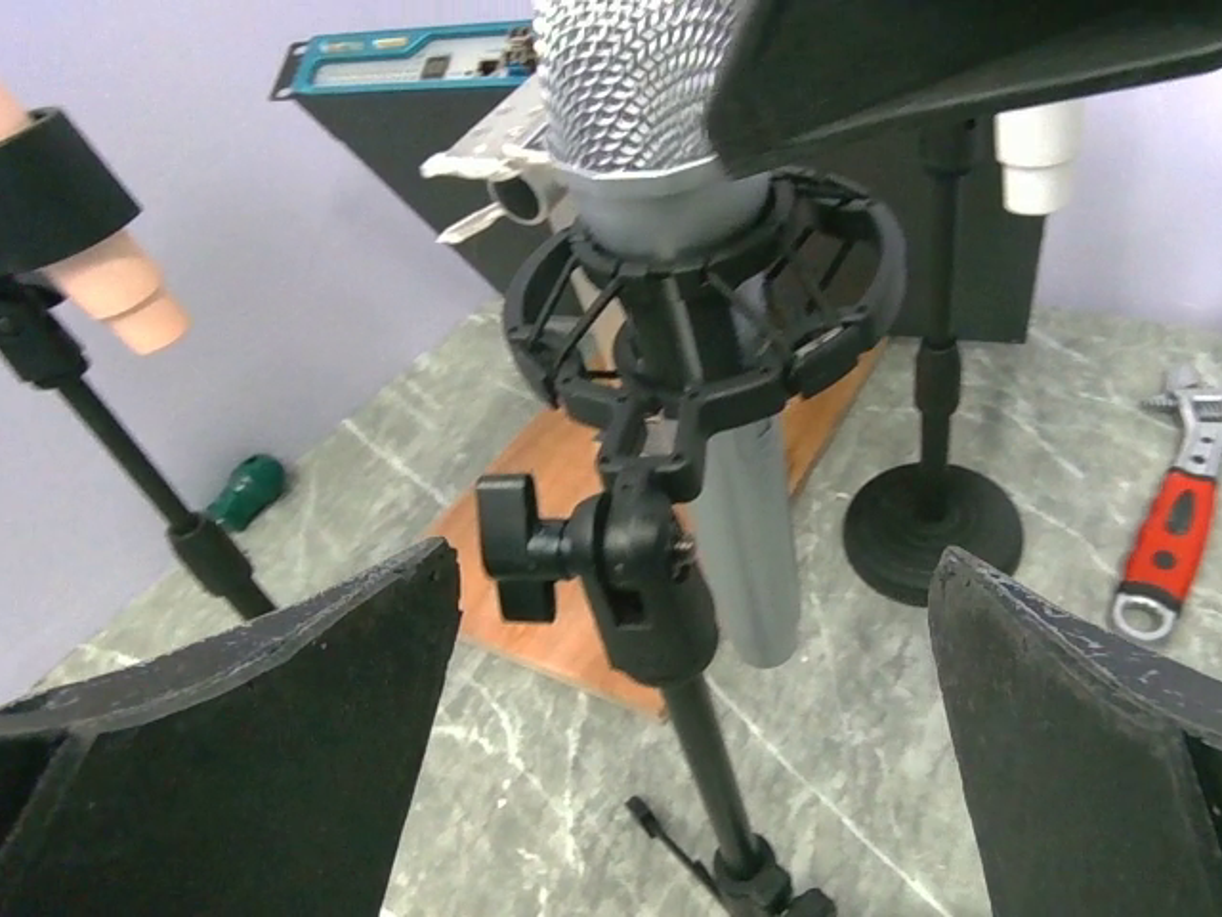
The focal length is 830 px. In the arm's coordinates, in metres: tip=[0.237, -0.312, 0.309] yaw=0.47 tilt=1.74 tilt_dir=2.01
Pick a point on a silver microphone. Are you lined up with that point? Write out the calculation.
Silver microphone: at (631, 52)
Spot straight below the gripper: (693, 560)
Offset right in the picture ≈ 0.000 m
Offset up in the picture ≈ 0.057 m
Picture right, in the arm's axes = (cos(yaw), sin(yaw)) = (cos(0.47), sin(0.47)) = (0.892, 0.453)
Picture up, in the arm's axes = (-sin(yaw), cos(yaw)) = (-0.453, 0.892)
Move = offset right × picture right + offset up × picture up = 0.000 × (0.892, 0.453) + 0.057 × (-0.453, 0.892) = (-0.026, 0.051) m
Target = tip + move = (0.237, -0.312) + (-0.026, 0.051) = (0.211, -0.261) m
Distance to move = √((-0.026)² + 0.051²) = 0.057 m
Lined up (within 0.02 m)? 0.057 ≥ 0.02, so no
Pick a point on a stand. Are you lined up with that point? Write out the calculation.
Stand: at (928, 507)
Spot straight below the gripper: (693, 560)
Offset right in the picture ≈ 0.091 m
Offset up in the picture ≈ 0.258 m
Picture right, in the arm's axes = (cos(yaw), sin(yaw)) = (cos(0.47), sin(0.47)) = (0.892, 0.453)
Picture up, in the arm's axes = (-sin(yaw), cos(yaw)) = (-0.453, 0.892)
Move = offset right × picture right + offset up × picture up = 0.091 × (0.892, 0.453) + 0.258 × (-0.453, 0.892) = (-0.036, 0.271) m
Target = tip + move = (0.237, -0.312) + (-0.036, 0.271) = (0.201, -0.041) m
Distance to move = √((-0.036)² + 0.271²) = 0.273 m
Lined up (within 0.02 m)? 0.273 ≥ 0.02, so no
